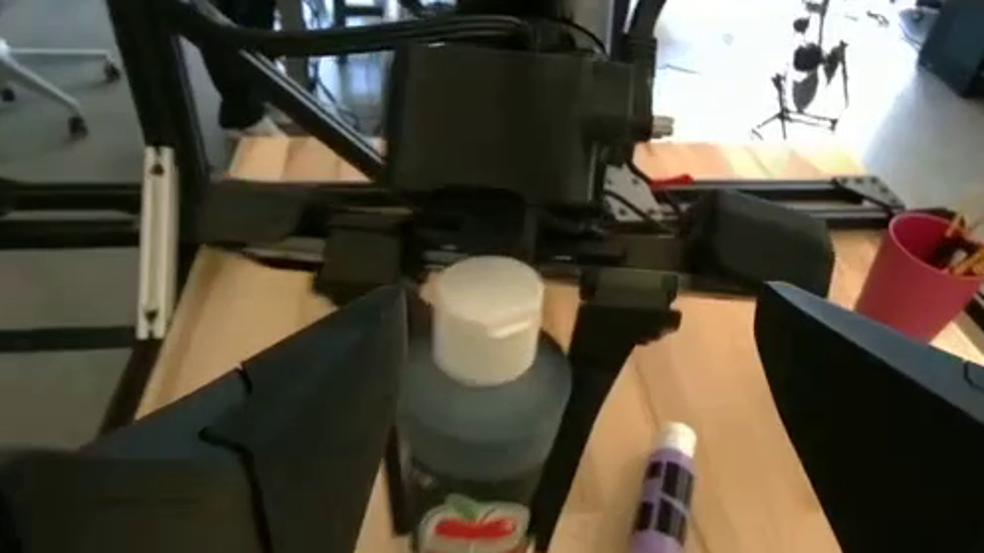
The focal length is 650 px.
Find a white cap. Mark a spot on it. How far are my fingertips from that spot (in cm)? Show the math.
Where the fingertips would meet: at (599, 316), depth ~ 10.9 cm
White cap: at (489, 290), depth ~ 15.7 cm
Forward = object depth - fingertip depth = 15.7 - 10.9 = 4.8 cm
Right of the fingertips ~ -2.2 cm
Down from the fingertips ~ 0.2 cm
Distance = sqrt(forward**2 + right**2 + down**2) = sqrt(4.8**2 + (-2.2)**2 + 0.2**2) = 5.3 cm
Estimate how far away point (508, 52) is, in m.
0.142
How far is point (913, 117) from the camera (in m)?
2.903
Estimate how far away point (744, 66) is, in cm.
310.3
